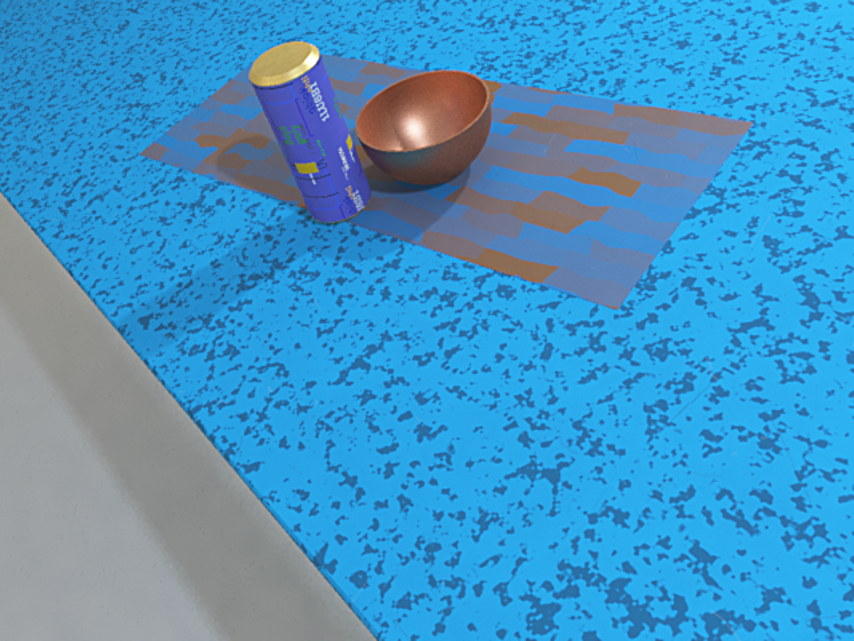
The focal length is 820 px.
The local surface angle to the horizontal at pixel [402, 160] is 85°.
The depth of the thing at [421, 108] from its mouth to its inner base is 0.052 m.
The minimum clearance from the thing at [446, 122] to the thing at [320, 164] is 0.005 m.
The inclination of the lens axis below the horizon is 45°.
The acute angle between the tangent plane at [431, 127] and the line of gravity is 42°.
